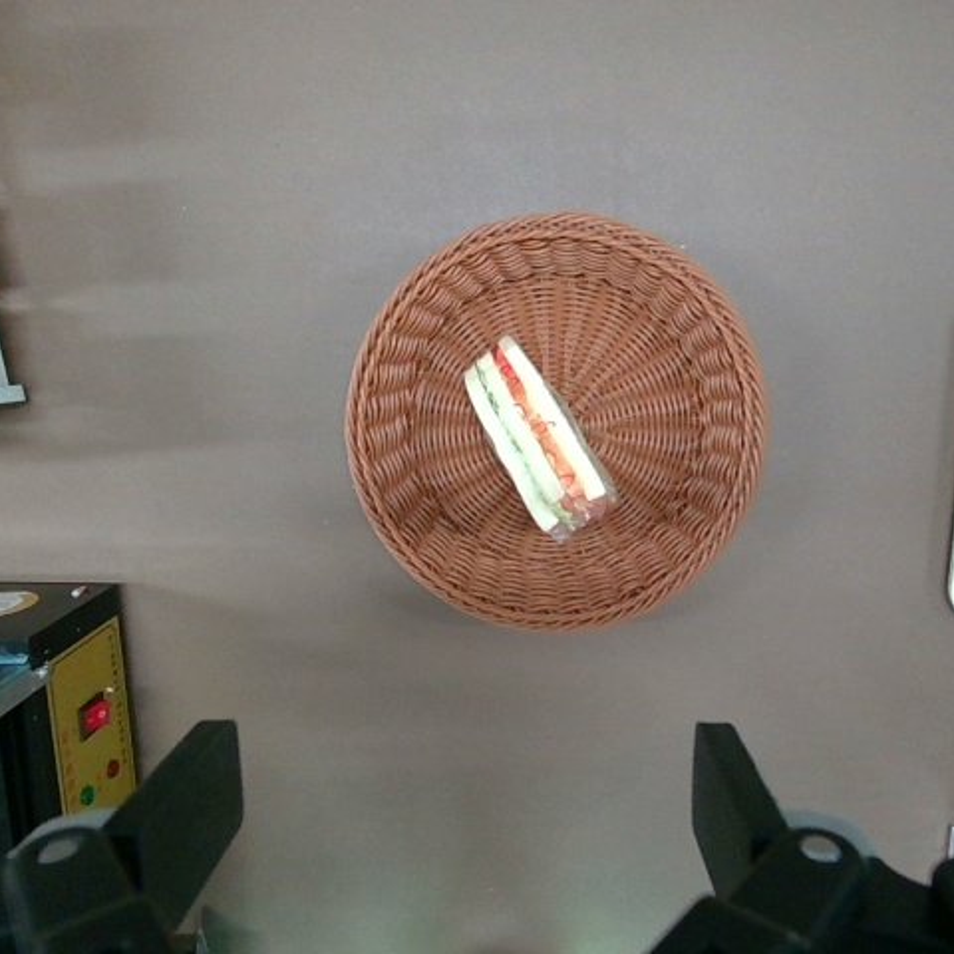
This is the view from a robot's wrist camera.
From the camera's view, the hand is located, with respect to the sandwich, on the left.
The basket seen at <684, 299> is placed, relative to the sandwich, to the right in this shot.
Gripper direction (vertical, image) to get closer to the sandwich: up.
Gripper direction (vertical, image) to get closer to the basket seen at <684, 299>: up.
